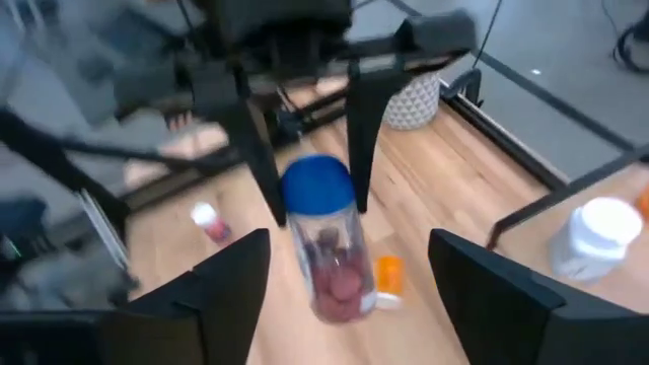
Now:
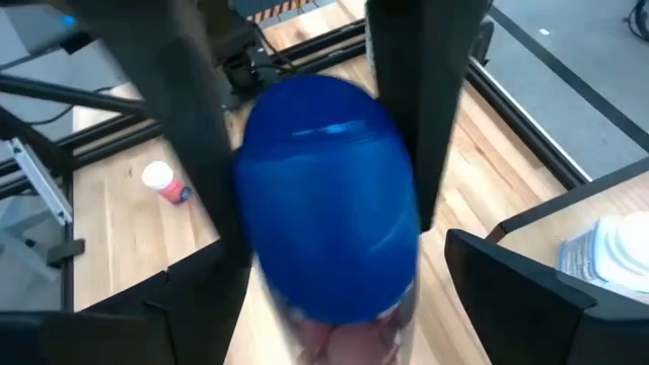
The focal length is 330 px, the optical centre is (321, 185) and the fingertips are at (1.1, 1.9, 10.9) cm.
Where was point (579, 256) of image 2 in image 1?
[562, 245]
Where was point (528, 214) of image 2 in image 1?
[518, 216]
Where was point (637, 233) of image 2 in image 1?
[597, 213]
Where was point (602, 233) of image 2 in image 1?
[574, 219]
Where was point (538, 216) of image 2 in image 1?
[527, 217]
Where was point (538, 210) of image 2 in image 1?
[526, 211]
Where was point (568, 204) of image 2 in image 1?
[552, 205]
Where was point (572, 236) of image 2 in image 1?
[557, 231]
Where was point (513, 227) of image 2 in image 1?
[506, 228]
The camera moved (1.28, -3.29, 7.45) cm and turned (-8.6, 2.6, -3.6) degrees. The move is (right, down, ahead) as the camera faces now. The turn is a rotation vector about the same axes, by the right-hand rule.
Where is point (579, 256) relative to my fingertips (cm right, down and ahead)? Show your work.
Same point in image 1: (562, 245)
Lens distortion: small
With the camera's turn undone = (562, 245) rotated by (8.6, -2.6, 3.6) degrees = (533, 208)
Disparity in y = 208 - 256 = -48 px
Pixels from centre = 208 - 185 = 23 px
Depth = (focal length · move down - pixels from centre · move ahead) / disparity = (330 · (-3.29) - 23 · 7.45) / (-48) = (-1085.7 - 171.35) / (-48) = -1257.05 / (-48) = 26.2 cm
Right of the camera ≈ 20.8 cm
Down from the camera ≈ 5.7 cm
From the fingertips = (right, down, depth) - fingertips = (20.8, 5.7, 26.2) - (1.1, 1.9, 10.9) = (19.7, 3.8, 15.3) cm
Between the fingers? no
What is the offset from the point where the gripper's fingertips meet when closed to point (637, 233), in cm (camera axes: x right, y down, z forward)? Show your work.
Same point in image 1: (597, 213)
Lens distortion: small
With the camera's turn undone = (597, 213) rotated by (8.6, -2.6, 3.6) degrees = (570, 179)
Disparity in x = 570 - 637 = -67 px
Pixels from centre = 570 - 321 = 249 px
Depth = (focal length · move right - pixels from centre · move ahead) / disparity = (330 · 1.28 - 249 · 7.45) / (-67) = (422.4 - 1855.05) / (-67) = -1432.65 / (-67) = 21.4 cm
Right of the camera ≈ 20.7 cm
Down from the camera ≈ 3.2 cm
From the fingertips = (right, down, depth) - fingertips = (20.7, 3.2, 21.4) - (1.1, 1.9, 10.9) = (19.6, 1.3, 10.5) cm
Between the fingers? no
